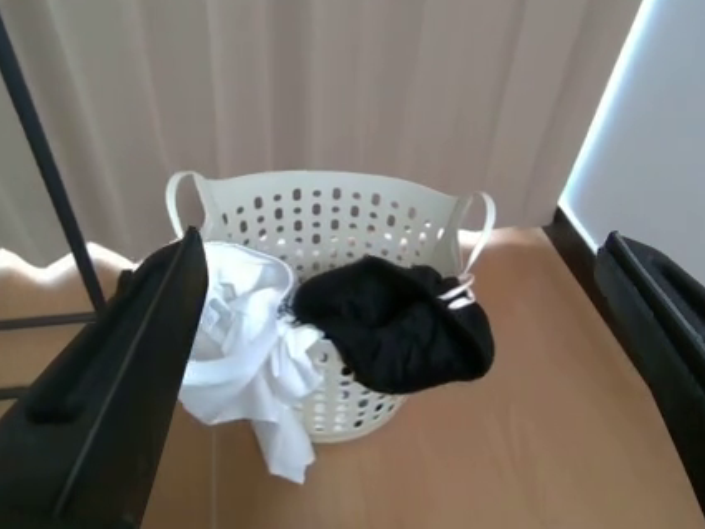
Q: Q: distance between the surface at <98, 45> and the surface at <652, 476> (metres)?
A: 1.165
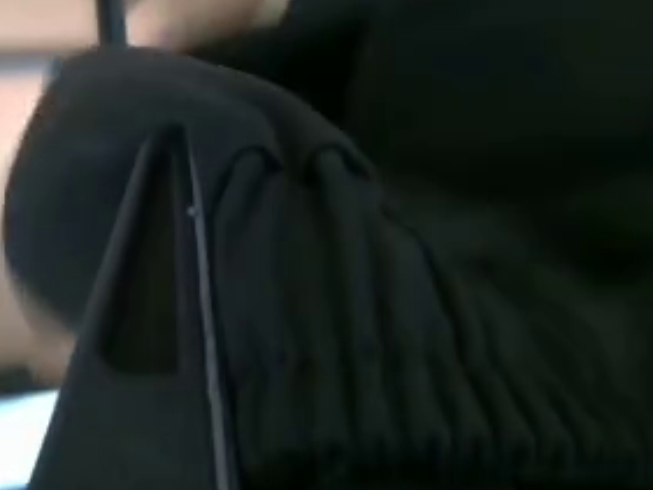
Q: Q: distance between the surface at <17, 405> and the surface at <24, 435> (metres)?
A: 0.036
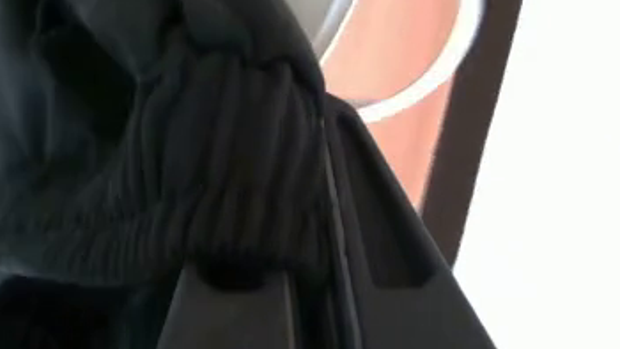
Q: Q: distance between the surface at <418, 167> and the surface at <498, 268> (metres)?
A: 0.194
